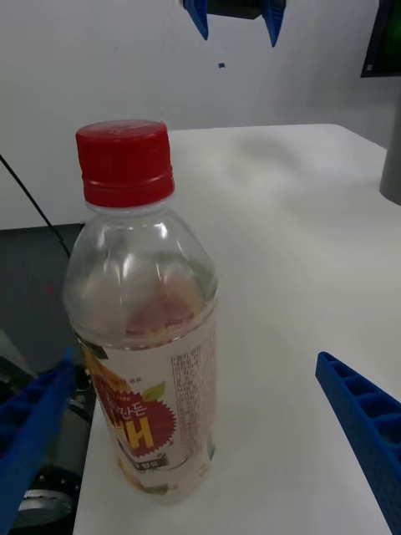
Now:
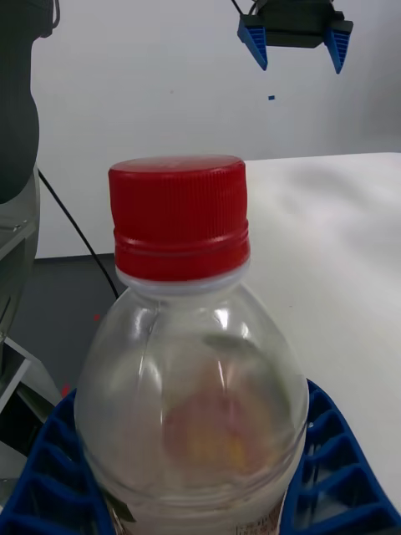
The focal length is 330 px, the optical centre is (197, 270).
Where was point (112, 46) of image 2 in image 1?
out of view
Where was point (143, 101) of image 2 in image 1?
[88, 63]
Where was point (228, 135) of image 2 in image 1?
[178, 102]
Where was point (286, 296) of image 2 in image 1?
[222, 249]
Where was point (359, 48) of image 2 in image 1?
[304, 20]
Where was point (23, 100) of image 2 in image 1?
out of view
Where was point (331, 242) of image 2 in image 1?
[265, 203]
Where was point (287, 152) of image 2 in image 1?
[236, 122]
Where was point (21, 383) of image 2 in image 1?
out of view
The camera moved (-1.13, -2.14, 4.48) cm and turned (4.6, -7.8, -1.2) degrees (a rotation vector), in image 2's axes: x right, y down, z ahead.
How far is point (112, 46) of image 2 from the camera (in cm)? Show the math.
In image 1: out of view, so can't triangulate
Depth ≈ 153.8 cm
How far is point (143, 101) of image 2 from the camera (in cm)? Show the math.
In image 1: (88, 63)
Lens distortion: small
Corrected for the turn = (88, 63) rotated by (-4.6, 7.8, 1.2) degrees = (143, 103)
Shift in y = 103 − 101 = 2 px, too small to triangulate
Depth ≈ 167.6 cm
